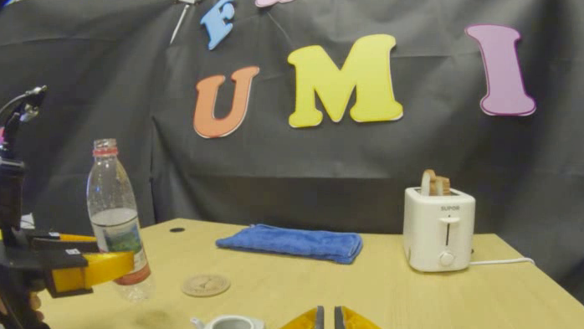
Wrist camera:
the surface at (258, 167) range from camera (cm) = 89.8
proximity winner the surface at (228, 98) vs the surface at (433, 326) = surface at (433, 326)
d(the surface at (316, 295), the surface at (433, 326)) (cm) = 20.1
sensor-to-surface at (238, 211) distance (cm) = 93.8
